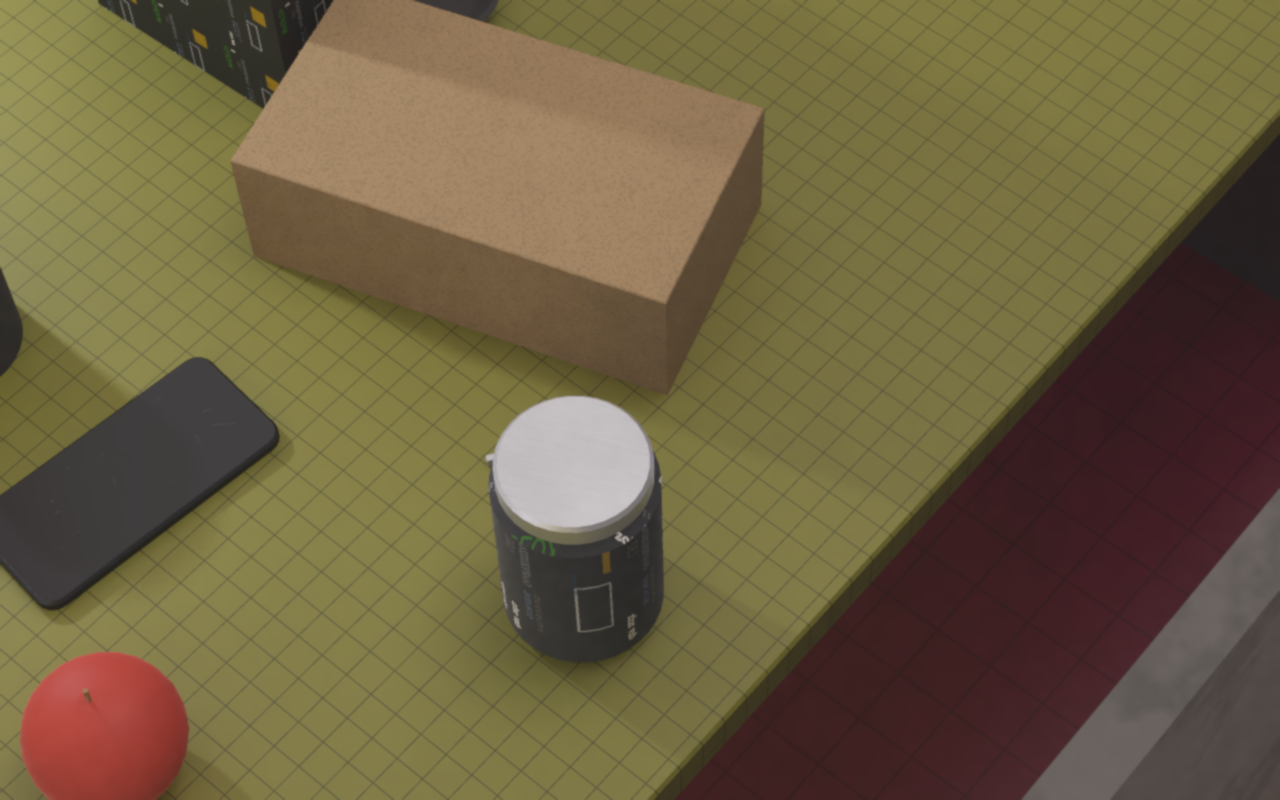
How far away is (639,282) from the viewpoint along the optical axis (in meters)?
1.311

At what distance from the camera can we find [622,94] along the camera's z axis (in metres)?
1.381

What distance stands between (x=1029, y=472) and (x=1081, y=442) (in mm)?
55

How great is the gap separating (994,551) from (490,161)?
84.5 cm

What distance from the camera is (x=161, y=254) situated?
4.713ft

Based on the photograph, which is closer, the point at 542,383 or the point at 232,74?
the point at 542,383

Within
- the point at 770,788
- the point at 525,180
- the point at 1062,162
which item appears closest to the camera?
the point at 525,180

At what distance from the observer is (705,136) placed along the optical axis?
1363 mm

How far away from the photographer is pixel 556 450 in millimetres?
1200

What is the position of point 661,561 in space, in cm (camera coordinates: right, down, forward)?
(1.1, 8.1, 126.2)

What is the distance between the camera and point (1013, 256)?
56.05 inches

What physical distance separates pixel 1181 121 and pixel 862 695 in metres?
0.675

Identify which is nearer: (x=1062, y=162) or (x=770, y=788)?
(x=1062, y=162)

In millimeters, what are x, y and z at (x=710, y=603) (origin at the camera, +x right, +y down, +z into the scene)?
(37, 106, 1305)

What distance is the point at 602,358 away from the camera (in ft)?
4.500

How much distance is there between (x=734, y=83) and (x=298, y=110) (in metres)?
0.273

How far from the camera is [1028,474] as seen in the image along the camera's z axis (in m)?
2.111

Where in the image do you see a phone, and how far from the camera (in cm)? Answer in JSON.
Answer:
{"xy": [129, 481], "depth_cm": 134.3}
